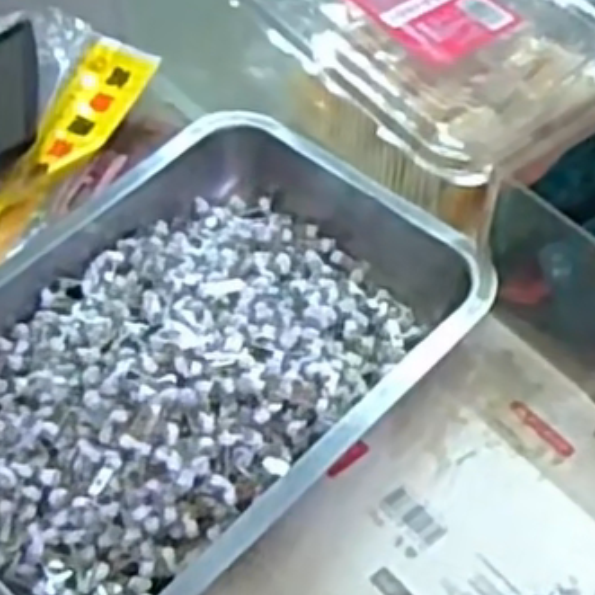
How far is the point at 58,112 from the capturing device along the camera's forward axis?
68.7 centimetres

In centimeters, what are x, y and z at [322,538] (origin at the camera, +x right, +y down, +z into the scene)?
(1.2, 11.8, 53.1)

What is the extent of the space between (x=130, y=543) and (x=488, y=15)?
376mm

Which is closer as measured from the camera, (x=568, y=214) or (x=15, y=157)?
(x=568, y=214)

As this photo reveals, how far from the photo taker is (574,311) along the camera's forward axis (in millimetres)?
581

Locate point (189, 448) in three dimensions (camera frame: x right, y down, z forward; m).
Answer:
(-0.051, 0.071, 0.507)

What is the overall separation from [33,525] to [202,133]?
25.5 centimetres

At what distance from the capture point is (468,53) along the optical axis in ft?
2.106

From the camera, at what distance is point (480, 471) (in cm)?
55.6

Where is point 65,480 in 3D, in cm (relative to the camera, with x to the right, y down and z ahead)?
(-11.1, 8.8, 51.2)

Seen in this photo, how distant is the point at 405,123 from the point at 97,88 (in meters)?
0.215

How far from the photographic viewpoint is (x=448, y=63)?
25.12 inches

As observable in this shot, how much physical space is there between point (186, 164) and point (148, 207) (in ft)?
0.113

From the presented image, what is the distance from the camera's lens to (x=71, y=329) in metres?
0.567

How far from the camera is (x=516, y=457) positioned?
0.562m

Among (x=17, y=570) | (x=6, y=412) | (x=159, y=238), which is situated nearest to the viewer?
(x=17, y=570)

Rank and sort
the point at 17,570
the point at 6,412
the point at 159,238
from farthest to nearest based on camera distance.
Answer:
1. the point at 159,238
2. the point at 6,412
3. the point at 17,570

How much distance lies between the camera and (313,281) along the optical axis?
1.994 feet

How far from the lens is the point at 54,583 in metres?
0.501

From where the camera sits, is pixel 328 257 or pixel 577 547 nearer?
pixel 577 547

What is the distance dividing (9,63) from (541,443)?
0.408 metres

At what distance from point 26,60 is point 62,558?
1.128 feet

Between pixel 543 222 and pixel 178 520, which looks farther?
pixel 543 222
